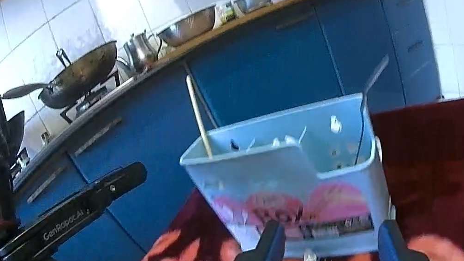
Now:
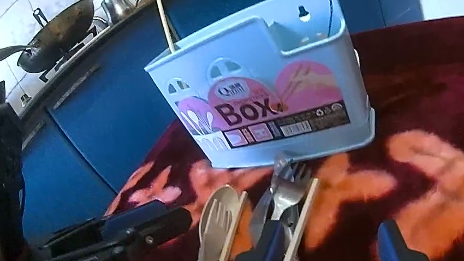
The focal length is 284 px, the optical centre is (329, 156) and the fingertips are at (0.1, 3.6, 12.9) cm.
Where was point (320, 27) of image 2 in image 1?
[350, 137]
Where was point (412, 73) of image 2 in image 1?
[430, 167]
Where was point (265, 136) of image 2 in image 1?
[296, 235]
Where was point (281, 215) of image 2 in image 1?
out of view
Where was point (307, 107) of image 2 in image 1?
[337, 217]
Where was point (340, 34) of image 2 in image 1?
[371, 160]
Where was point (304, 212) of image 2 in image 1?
out of view
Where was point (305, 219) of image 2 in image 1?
out of view
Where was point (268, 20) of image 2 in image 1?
[302, 129]
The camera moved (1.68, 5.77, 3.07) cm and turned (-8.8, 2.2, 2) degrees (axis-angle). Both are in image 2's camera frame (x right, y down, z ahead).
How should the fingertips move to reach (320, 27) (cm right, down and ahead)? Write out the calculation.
In image 1: (350, 137)
Lens distortion: too large to triangulate
Depth ≈ 23.9 cm
Right of the camera ≈ -0.9 cm
Down from the camera ≈ -11.7 cm
Offset = (right, down, depth) − fingertips = (-0.9, -11.7, 23.9) − (0.1, 3.6, 12.9) = (-1.0, -15.3, 11.0) cm
Between the fingers? no
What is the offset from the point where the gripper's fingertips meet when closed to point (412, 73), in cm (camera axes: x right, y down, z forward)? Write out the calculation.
In image 1: (430, 167)
Lens distortion: too large to triangulate
Depth ≈ 32.3 cm
Right of the camera ≈ 10.0 cm
Down from the camera ≈ -10.1 cm
Offset = (right, down, depth) − fingertips = (10.0, -10.1, 32.3) − (0.1, 3.6, 12.9) = (9.9, -13.7, 19.4) cm
Between the fingers? no
